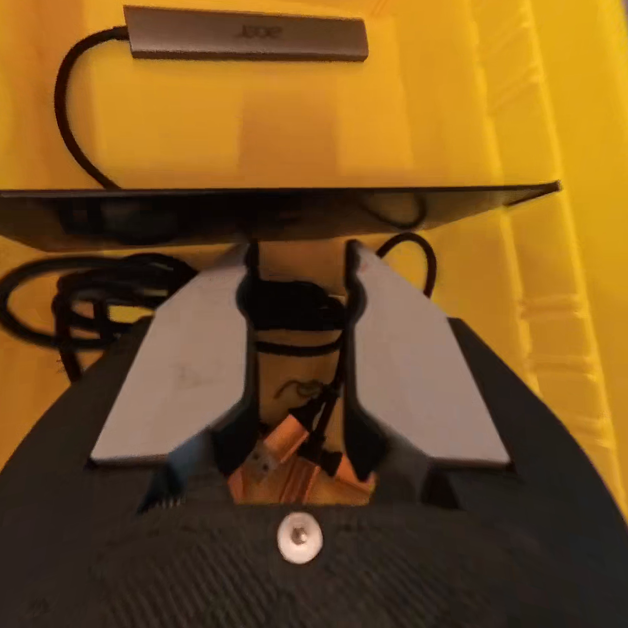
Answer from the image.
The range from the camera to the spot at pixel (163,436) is 68 mm.
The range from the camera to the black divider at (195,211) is 109 mm.
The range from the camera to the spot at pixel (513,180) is 159 mm.
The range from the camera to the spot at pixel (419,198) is 128 mm.
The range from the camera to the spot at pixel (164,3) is 164 mm.
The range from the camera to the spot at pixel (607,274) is 134 mm.
